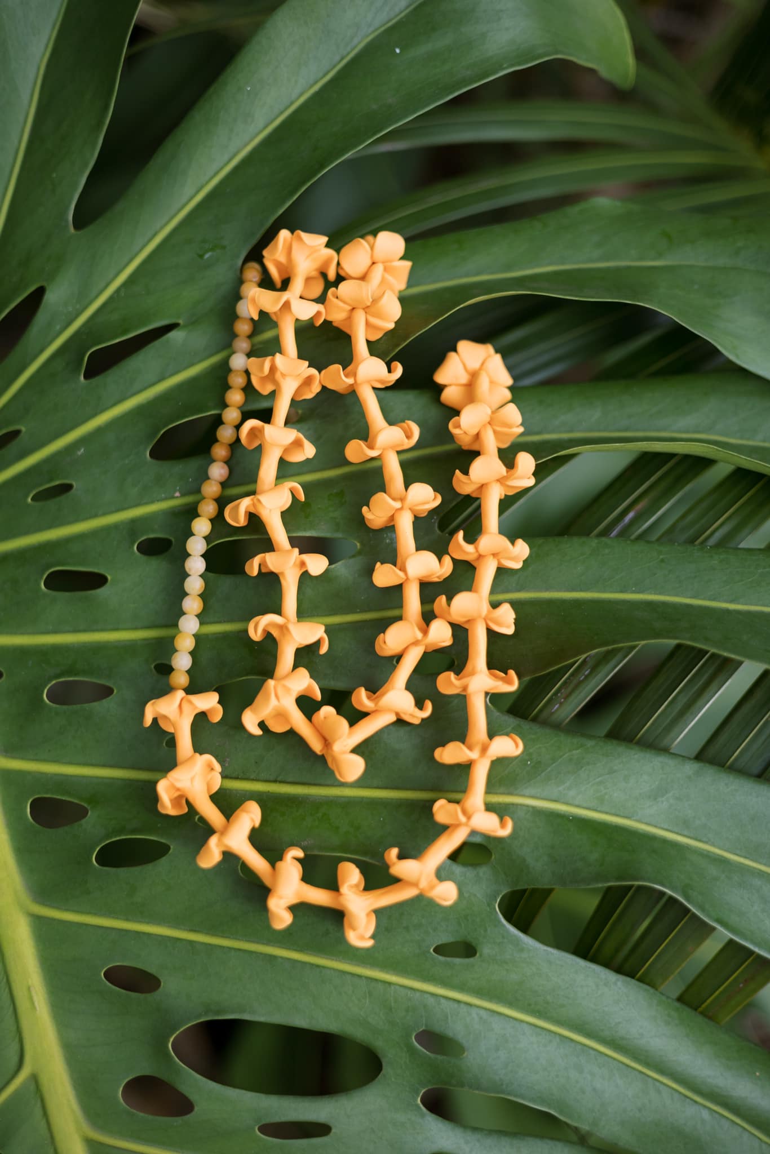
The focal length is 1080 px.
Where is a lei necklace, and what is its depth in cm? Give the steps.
Pixel: (410, 570)
Edges: (346, 933), (358, 242)
Size in pixels = sqrt((358 - 346)**2 + (933 - 242)**2) = 691 px
Actual size ~ 27.5 cm
Depth = focal length * actual size / size in pixels = 1080 * 27.5 / 691 = 43.0 cm
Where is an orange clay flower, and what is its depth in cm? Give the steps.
Pixel: (496, 475)
Edges: (454, 482), (534, 470)
Size in pixels = sqrt((534 - 454)**2 + (482 - 470)**2) = 81 px
Actual size ~ 3.2 cm
Depth = focal length * actual size / size in pixels = 1080 * 3.2 / 81 = 42.7 cm
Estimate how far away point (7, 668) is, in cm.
46.0
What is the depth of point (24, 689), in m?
0.459
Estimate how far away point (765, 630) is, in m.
0.427
